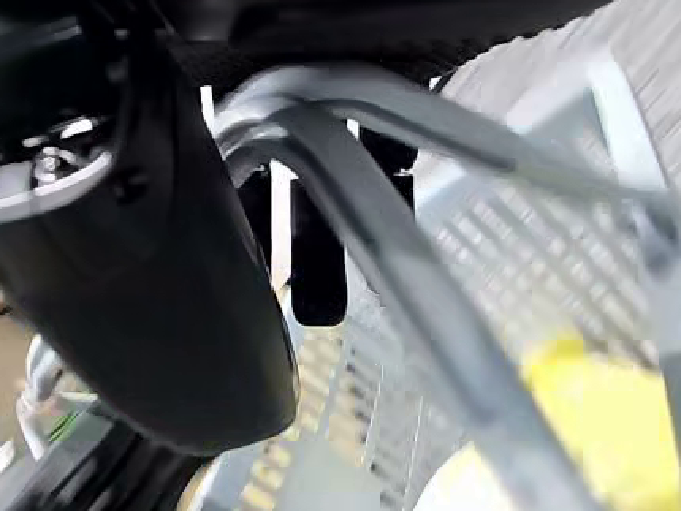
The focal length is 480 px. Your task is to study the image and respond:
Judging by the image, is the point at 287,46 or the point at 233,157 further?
the point at 233,157

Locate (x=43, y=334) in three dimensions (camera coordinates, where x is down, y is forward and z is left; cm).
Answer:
(1.0, 5.8, 3.8)

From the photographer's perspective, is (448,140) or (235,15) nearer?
(235,15)

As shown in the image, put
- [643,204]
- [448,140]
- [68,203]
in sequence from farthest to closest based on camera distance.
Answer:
1. [643,204]
2. [448,140]
3. [68,203]

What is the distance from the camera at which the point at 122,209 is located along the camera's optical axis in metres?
0.05

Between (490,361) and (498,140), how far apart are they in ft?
0.15

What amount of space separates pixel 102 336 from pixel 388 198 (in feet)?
0.16

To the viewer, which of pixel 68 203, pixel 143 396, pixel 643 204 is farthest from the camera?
pixel 643 204

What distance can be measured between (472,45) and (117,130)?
1.76 inches

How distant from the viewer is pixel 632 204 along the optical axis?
164 mm

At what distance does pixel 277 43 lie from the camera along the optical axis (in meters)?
0.06

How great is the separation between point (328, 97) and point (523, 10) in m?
0.03

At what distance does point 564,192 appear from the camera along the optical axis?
126mm

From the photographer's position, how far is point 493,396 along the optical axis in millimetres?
80

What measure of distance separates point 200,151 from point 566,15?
46 mm

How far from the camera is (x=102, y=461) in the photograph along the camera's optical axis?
18.9cm

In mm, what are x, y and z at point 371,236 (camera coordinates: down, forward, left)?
(-3, 77, -5)

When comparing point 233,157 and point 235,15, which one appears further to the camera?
point 233,157

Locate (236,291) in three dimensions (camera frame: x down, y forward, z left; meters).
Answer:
(0.005, 0.065, 0.014)

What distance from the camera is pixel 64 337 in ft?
0.19

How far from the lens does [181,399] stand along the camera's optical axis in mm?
74

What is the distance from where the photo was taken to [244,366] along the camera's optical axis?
0.243 feet
